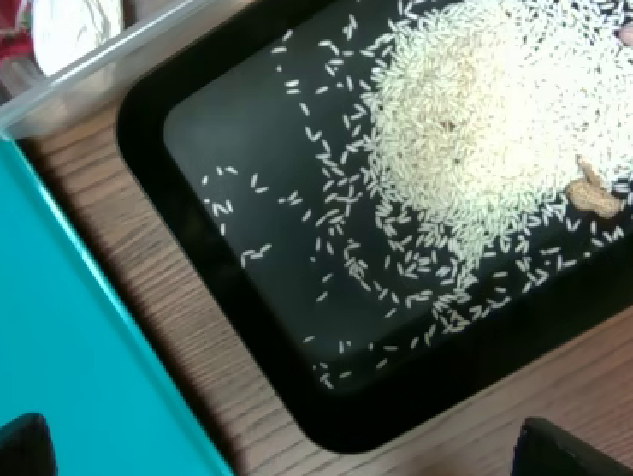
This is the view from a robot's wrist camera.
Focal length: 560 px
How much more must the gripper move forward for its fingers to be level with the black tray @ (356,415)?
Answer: 14.0 centimeters from the fingertips.
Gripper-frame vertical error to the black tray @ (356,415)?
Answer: It's 11.8 centimeters down in the gripper's frame.
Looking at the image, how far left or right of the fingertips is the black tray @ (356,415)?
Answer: Estimate: 3.6 centimeters to the right.
